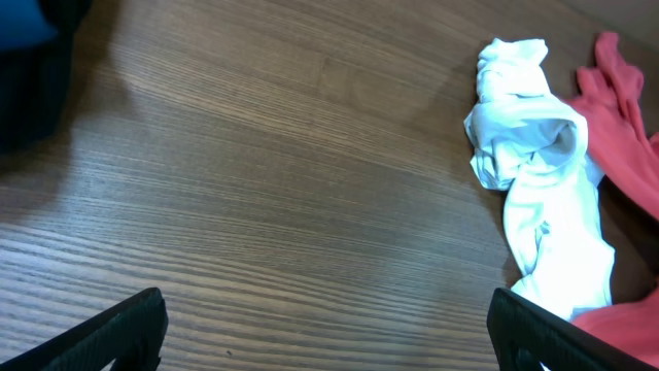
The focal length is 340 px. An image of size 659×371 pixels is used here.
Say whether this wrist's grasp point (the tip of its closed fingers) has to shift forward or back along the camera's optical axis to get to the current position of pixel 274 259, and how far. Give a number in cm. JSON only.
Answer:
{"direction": "forward", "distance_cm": 18.5}

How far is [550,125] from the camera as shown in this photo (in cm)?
35.7

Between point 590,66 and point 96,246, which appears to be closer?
point 96,246

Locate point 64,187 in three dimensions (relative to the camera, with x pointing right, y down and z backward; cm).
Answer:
(-19.2, 0.0, -23.9)

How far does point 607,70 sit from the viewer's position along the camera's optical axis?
516 millimetres

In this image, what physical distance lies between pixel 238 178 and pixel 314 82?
0.419 feet

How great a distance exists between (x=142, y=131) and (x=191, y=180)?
55 millimetres

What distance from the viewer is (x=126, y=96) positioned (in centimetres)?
27.0

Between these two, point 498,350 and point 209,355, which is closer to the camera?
point 498,350

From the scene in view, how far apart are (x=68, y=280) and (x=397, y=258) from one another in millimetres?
262

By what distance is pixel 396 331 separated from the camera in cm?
30.2

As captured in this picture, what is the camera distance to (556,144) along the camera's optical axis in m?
0.376

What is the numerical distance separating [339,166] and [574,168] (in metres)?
0.283

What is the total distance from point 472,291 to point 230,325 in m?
0.239

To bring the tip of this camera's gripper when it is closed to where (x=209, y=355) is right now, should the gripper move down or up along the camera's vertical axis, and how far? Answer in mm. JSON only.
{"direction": "down", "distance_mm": 91}

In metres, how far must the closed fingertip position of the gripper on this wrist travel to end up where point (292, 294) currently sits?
0.194

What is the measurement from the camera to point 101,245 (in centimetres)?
23.8

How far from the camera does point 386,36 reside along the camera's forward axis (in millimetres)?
390

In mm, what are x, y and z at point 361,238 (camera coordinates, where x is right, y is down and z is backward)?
(30, 49, -313)

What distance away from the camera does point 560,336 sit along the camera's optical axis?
6.7cm

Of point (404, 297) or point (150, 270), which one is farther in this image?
point (404, 297)

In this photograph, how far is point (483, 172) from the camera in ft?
1.253

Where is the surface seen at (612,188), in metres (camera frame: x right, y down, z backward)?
(0.403, 0.002, -0.472)

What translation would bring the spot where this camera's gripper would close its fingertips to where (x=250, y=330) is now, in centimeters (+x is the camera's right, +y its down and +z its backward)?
(-6.1, 7.8, -16.4)

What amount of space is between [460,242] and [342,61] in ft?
0.756

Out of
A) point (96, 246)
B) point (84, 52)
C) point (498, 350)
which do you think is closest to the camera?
point (498, 350)

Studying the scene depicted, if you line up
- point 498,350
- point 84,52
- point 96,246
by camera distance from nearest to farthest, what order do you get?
1. point 498,350
2. point 96,246
3. point 84,52
